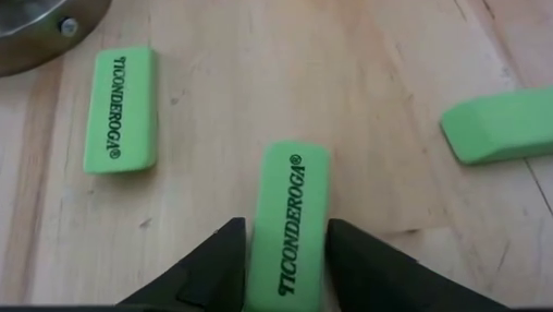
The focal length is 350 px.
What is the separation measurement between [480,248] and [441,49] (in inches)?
2.93

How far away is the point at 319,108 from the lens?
0.404 feet

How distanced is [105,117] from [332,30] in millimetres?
89

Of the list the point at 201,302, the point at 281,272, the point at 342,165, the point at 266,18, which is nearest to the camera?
the point at 201,302

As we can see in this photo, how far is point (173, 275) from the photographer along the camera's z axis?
6.8 centimetres

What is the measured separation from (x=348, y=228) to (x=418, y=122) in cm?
4.8

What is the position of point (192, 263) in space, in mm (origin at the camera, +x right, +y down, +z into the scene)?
(-18, 23, 73)

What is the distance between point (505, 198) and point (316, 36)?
0.278ft

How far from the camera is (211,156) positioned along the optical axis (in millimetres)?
113

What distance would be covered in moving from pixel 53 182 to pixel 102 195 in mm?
17

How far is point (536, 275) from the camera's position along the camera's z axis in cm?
10.1

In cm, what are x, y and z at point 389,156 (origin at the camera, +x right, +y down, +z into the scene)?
(3.6, 0.0, 11.6)

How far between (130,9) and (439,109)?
0.124m

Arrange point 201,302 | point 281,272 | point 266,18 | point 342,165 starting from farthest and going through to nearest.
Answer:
1. point 266,18
2. point 342,165
3. point 281,272
4. point 201,302

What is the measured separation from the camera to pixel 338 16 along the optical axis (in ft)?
0.469

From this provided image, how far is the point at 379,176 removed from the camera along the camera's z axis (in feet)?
0.370

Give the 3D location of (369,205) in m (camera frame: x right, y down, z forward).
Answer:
(0.028, 0.015, 0.108)

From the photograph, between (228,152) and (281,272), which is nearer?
(281,272)

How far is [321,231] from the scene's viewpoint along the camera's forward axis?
0.095 m

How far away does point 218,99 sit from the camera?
123mm

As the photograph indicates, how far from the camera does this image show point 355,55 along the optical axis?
134 mm

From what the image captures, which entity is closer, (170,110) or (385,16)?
(170,110)

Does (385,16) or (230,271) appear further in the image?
(385,16)
